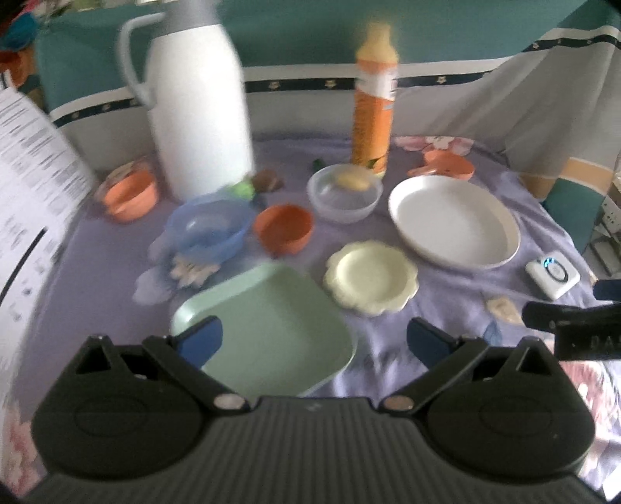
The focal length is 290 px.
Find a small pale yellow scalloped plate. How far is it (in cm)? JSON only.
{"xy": [369, 277], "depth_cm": 30.3}
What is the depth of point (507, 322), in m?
0.244
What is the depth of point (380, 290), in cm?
28.9
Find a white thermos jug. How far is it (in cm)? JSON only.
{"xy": [193, 95], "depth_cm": 30.3}
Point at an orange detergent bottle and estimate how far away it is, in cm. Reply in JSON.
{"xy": [376, 58], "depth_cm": 29.8}
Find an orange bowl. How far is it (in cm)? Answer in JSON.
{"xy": [283, 228], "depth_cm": 34.1}
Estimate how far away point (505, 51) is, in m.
0.317
